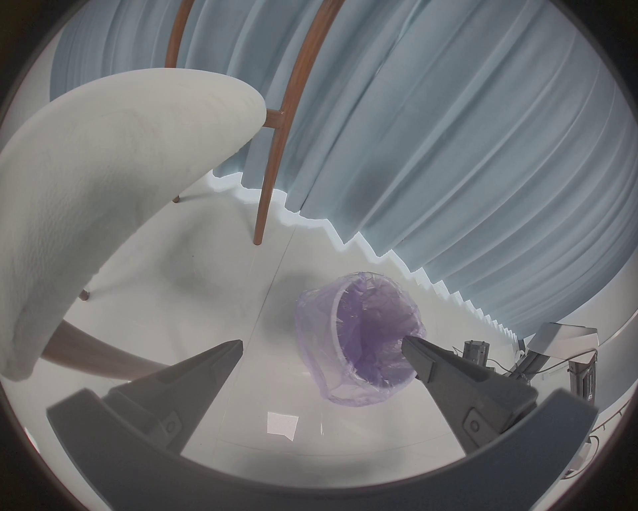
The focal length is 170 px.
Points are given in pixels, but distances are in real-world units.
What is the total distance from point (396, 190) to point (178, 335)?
2.712 ft

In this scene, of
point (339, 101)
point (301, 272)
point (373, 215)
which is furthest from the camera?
point (373, 215)

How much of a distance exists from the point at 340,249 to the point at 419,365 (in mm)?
651

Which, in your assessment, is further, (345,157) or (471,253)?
(471,253)

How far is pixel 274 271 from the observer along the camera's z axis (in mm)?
528

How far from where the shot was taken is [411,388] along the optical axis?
485 mm

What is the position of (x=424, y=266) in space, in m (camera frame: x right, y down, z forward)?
(0.574, 0.063, 0.846)

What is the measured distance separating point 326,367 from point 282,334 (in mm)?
229

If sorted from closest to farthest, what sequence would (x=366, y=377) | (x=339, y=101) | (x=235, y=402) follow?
1. (x=366, y=377)
2. (x=235, y=402)
3. (x=339, y=101)

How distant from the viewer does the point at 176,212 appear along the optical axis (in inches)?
18.52

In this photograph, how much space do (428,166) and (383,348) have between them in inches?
22.81

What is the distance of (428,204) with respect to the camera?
0.53 metres

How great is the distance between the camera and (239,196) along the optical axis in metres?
0.63

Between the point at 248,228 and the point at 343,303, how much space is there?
422mm

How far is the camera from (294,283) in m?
0.54

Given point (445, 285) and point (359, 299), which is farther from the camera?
point (445, 285)

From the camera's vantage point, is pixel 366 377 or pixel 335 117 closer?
pixel 366 377

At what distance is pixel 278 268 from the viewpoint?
1.772 feet

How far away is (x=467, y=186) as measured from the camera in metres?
0.50

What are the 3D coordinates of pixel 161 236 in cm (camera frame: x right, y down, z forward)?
(-48.0, -5.8, 41.0)

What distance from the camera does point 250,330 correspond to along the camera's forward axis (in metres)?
0.41

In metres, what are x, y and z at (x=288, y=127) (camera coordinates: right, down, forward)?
(-0.054, -0.228, 0.263)

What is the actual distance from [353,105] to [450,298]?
3.759ft
